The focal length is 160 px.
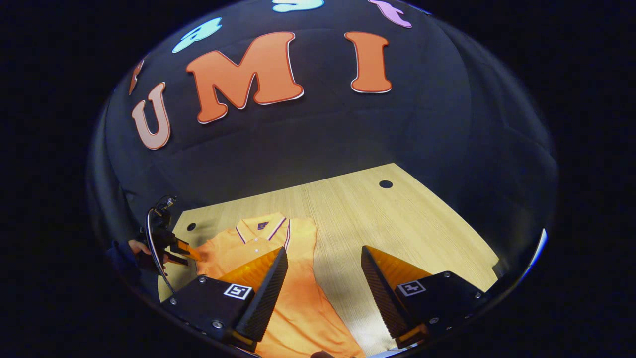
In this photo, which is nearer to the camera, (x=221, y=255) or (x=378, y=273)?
(x=378, y=273)

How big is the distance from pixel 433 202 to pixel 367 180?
27.2cm

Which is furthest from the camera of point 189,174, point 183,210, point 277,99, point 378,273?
point 183,210

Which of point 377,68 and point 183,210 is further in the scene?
point 183,210

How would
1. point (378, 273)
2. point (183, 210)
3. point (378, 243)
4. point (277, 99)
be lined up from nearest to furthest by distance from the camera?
point (378, 273)
point (378, 243)
point (277, 99)
point (183, 210)

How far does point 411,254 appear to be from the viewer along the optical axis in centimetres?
29.5

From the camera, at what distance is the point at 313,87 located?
0.404 meters

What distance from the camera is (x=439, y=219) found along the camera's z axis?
35.4 centimetres

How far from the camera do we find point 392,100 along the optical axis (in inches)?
18.40

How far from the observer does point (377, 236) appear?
0.370 meters

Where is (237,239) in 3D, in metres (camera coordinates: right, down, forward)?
(-0.245, 0.191, 0.407)

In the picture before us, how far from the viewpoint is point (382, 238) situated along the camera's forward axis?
14.13 inches

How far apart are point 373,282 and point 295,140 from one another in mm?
501

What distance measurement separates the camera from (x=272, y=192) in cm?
62.7

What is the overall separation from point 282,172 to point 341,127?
284 mm

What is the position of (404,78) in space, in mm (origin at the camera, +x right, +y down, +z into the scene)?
(321, -448, 409)

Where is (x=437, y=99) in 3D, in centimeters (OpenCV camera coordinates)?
(53.9, -43.4, 46.9)

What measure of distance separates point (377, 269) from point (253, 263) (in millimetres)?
99

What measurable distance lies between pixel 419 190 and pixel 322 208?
0.354m

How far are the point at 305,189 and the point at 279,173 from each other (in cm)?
11.8

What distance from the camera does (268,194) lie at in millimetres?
620

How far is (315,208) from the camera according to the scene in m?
0.511

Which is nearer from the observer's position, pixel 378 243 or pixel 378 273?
pixel 378 273
